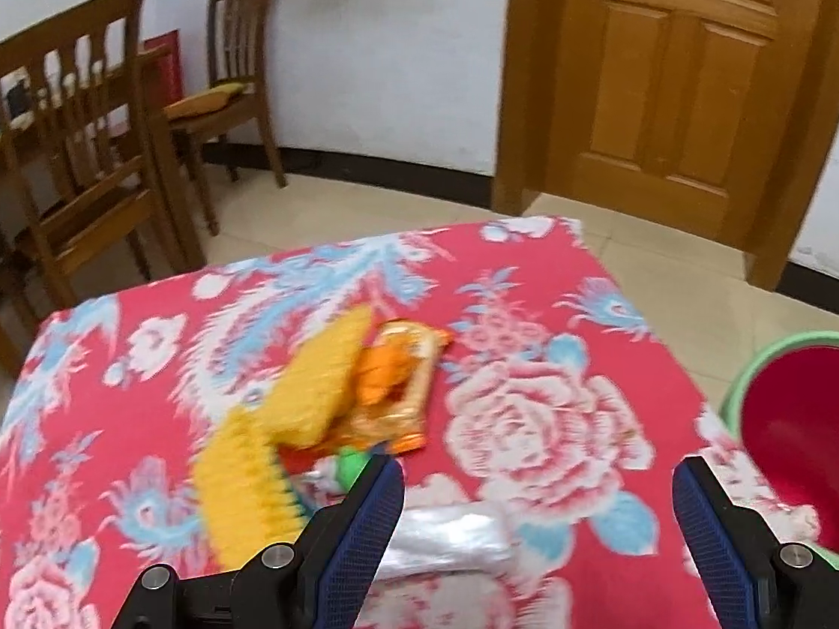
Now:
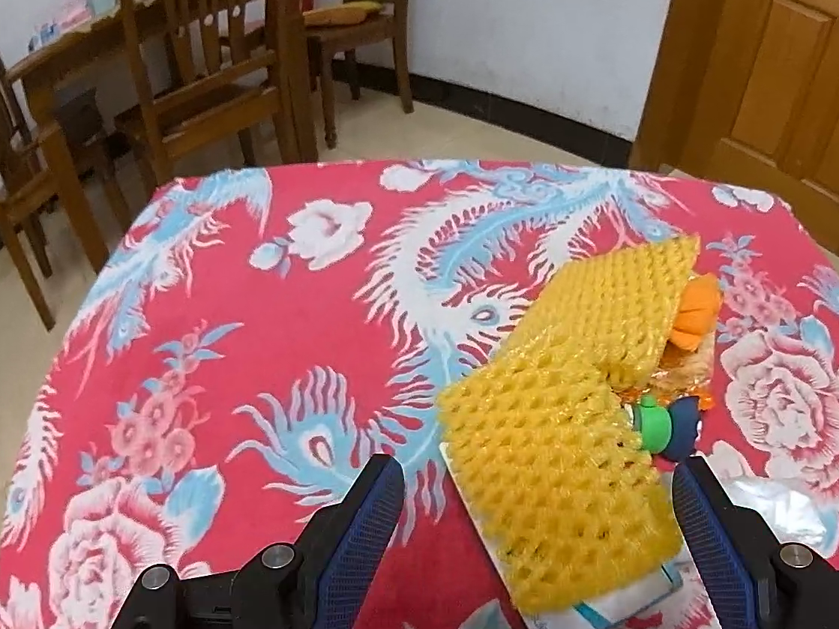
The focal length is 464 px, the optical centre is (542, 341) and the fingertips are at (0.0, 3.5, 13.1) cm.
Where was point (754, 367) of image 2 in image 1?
[483, 399]
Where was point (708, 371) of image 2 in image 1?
[417, 414]
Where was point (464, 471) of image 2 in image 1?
[209, 529]
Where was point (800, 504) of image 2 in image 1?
[477, 525]
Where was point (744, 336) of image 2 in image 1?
[478, 371]
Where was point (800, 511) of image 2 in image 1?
[476, 532]
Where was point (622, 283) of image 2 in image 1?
[312, 359]
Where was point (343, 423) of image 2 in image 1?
[161, 495]
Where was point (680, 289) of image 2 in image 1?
[348, 356]
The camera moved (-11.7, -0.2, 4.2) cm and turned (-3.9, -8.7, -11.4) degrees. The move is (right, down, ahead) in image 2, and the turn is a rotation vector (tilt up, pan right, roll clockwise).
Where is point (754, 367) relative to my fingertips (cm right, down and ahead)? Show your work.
In image 1: (483, 399)
Lens distortion: too large to triangulate
Depth by eye ≈ 24.0 cm
Right of the camera ≈ 11.8 cm
Down from the camera ≈ 1.5 cm
Offset = (right, down, depth) - fingertips = (11.8, 1.5, 24.0) - (0.0, 3.5, 13.1) = (11.8, -2.0, 10.9) cm
Between the fingers? no
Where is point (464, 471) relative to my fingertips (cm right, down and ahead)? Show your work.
In image 1: (209, 529)
Lens distortion: too large to triangulate
Depth by eye ≈ 14.7 cm
Right of the camera ≈ -2.6 cm
Down from the camera ≈ 4.3 cm
Offset = (right, down, depth) - fingertips = (-2.6, 4.3, 14.7) - (0.0, 3.5, 13.1) = (-2.6, 0.8, 1.6) cm
Between the fingers? maybe
